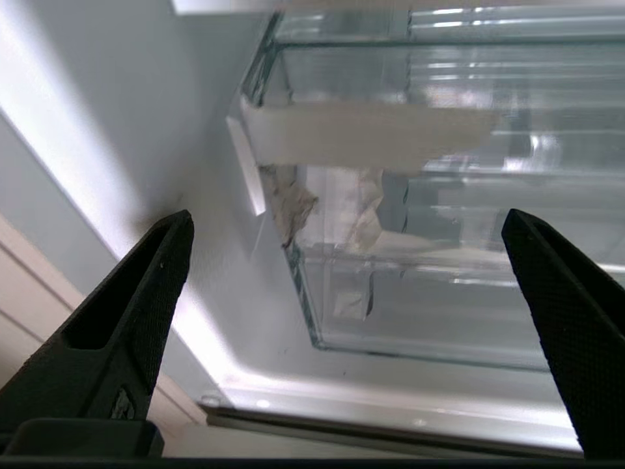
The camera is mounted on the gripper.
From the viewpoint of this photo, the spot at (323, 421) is 233 mm away.
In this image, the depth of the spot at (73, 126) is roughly 104 mm.
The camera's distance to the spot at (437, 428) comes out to 220 mm.
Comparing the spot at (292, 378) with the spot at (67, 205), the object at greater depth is the spot at (292, 378).
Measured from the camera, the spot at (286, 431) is 242 mm away.
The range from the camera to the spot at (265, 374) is 218 mm.
